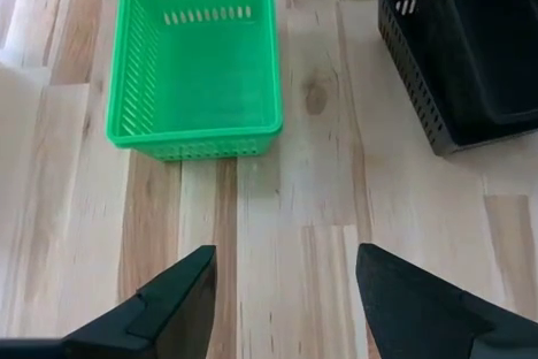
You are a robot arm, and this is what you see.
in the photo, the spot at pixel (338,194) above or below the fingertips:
above
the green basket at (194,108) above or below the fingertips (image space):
above
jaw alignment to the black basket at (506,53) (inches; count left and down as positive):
[-7.6, -2.5]
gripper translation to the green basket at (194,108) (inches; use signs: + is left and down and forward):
[+2.5, -0.8, +8.8]
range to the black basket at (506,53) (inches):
11.9
